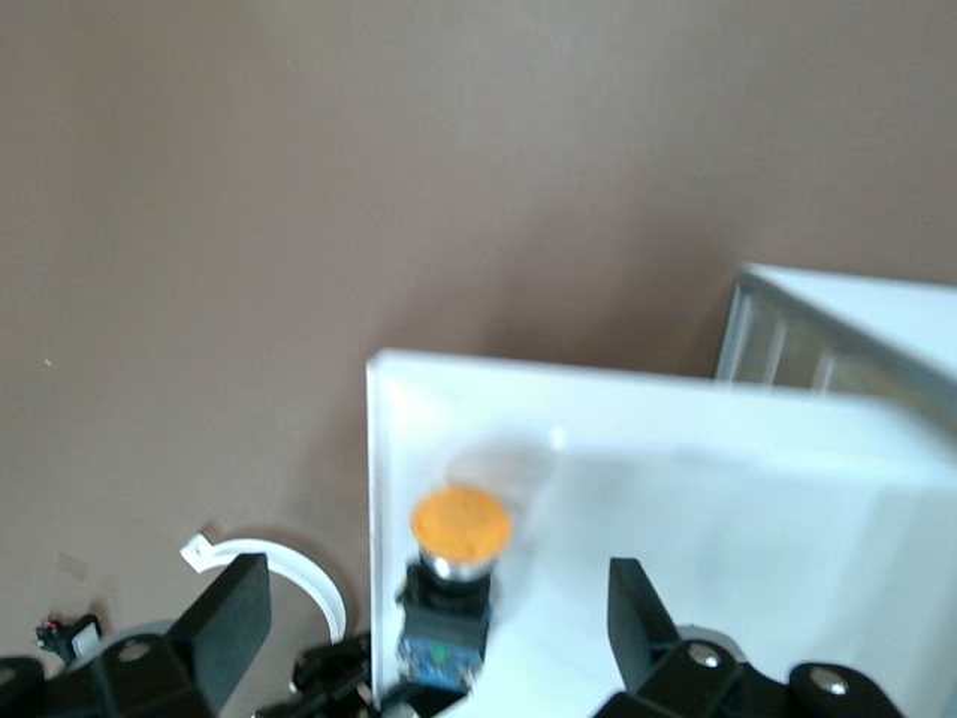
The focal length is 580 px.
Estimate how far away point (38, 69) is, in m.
0.407
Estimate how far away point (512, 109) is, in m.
0.381
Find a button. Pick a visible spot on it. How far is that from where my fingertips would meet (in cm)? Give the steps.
Where the fingertips would meet: pixel (444, 572), depth ~ 16.4 cm
Button: pixel (456, 545), depth ~ 21.6 cm
Forward = object depth - fingertip depth = 21.6 - 16.4 = 5.2 cm
Right of the fingertips ~ 0.1 cm
Down from the fingertips ~ 0.9 cm
Distance = sqrt(forward**2 + right**2 + down**2) = sqrt(5.2**2 + 0.1**2 + 0.9**2) = 5.3 cm
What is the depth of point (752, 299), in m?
0.370
